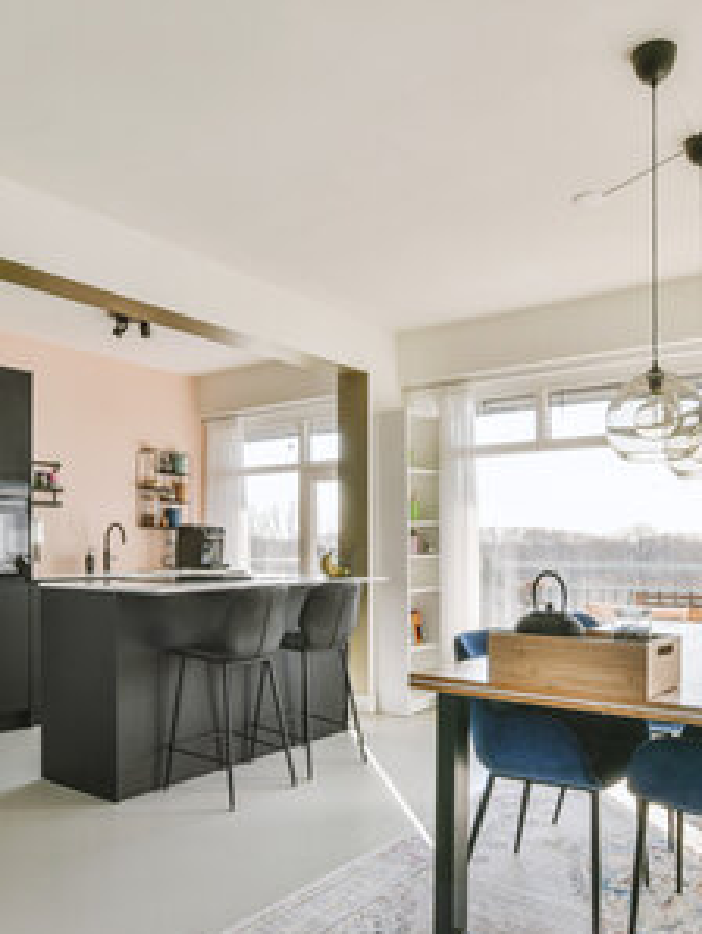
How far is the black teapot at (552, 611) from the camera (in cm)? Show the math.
Endpoints: (513, 628), (586, 628)
Actual span: about 18.7 cm
Span in pixels = 586 - 513 = 73 px
Focal length: about 790 px
Distance = focal length * actual span / span in pixels = 790 * 18.7 / 73 = 202.4 cm
